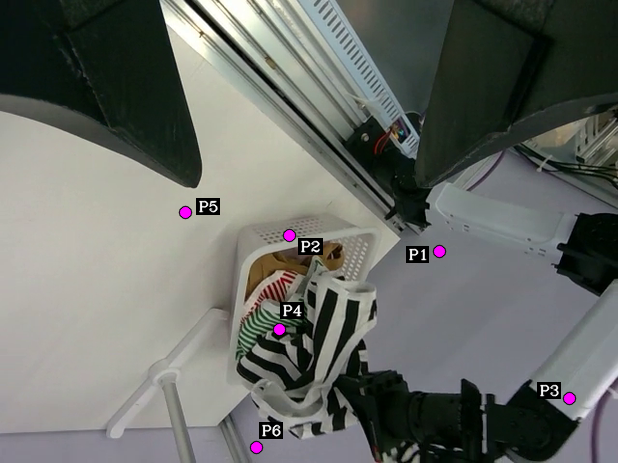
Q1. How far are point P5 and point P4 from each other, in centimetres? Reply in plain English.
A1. roughly 24.0 centimetres

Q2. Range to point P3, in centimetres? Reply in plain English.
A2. About 37.5 centimetres from the camera.

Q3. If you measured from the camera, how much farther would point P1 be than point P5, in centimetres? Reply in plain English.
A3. Around 33.5 centimetres, I think.

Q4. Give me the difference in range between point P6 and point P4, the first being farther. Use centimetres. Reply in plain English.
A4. Just about 35.0 centimetres.

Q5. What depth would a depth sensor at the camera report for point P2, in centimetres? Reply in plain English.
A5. About 59.8 centimetres from the camera.

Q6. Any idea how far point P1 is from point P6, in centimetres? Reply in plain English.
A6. Estimated: 68.4 centimetres.

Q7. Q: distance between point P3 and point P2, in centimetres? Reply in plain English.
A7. My estimate is 39.9 centimetres.

